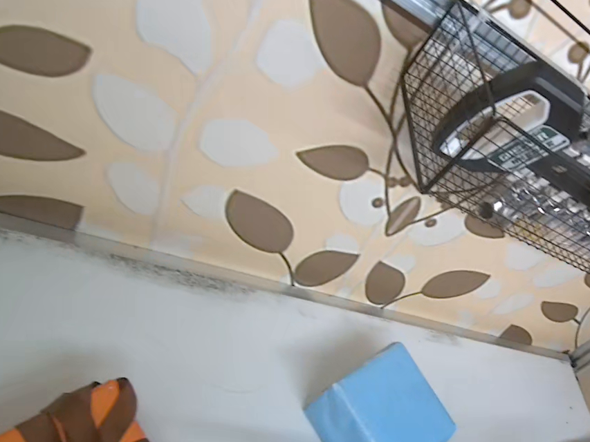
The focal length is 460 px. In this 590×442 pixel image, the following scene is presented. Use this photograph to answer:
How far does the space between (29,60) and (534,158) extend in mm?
459

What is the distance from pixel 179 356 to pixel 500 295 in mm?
524

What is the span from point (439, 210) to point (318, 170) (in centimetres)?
17.7

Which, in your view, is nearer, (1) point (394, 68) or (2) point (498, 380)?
(1) point (394, 68)

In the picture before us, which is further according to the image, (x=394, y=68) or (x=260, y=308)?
(x=260, y=308)

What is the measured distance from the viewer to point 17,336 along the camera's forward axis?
51.7 cm

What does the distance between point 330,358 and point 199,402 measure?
18.4cm

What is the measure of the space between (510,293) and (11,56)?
71.6 centimetres

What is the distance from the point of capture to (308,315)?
66.9cm

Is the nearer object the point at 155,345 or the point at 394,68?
the point at 394,68

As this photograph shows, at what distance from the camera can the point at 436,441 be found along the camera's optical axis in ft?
1.699

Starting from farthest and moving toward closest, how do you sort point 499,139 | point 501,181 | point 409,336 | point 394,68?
point 409,336
point 394,68
point 501,181
point 499,139

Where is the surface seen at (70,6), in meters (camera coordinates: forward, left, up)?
(0.464, 0.180, 0.166)

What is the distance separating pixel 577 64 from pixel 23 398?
2.076 feet

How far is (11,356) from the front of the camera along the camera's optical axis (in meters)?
0.502

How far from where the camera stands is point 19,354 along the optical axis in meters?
0.506

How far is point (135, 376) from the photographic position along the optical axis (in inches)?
20.78

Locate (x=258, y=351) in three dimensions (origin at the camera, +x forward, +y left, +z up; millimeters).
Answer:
(602, 41, -158)

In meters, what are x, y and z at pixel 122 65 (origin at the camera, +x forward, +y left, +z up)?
(0.495, 0.151, 0.133)

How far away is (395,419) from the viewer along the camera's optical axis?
0.516 meters

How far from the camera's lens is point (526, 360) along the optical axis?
2.638ft

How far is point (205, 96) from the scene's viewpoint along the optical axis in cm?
51.1

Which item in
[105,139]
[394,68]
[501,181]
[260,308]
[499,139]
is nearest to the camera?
[499,139]
